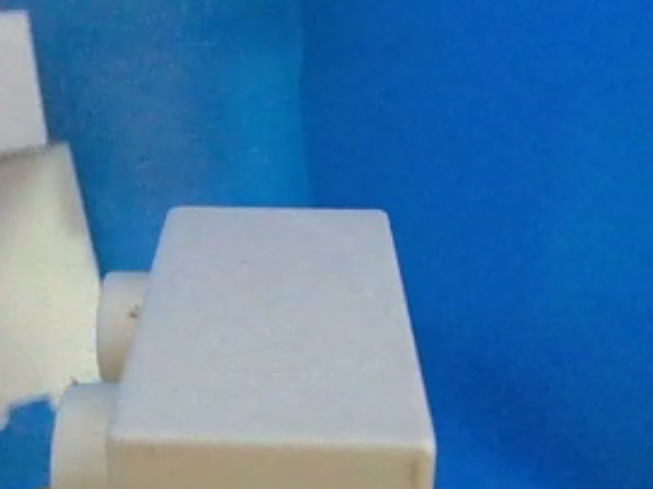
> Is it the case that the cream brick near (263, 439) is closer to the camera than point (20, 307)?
yes
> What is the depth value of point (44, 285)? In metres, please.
Somewhere near 0.145 metres.
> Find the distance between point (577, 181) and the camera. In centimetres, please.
About 10.5 centimetres.
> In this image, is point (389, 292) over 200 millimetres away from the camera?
no
